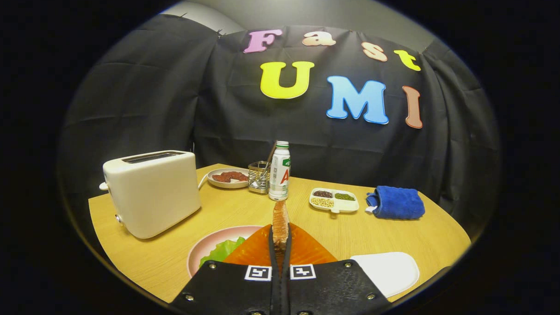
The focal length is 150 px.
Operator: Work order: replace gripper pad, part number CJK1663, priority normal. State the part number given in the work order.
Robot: CJK1663
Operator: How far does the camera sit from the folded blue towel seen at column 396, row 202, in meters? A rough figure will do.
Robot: 0.33
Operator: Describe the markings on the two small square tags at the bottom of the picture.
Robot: Black-and-white blocky marker patterns
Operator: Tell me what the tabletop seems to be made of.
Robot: It seems to be made of light-coloured wood.
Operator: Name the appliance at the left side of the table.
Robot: It is a white toaster.
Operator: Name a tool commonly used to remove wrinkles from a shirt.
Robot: A clothes iron
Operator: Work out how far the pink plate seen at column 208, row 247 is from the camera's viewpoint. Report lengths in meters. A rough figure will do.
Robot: 0.19
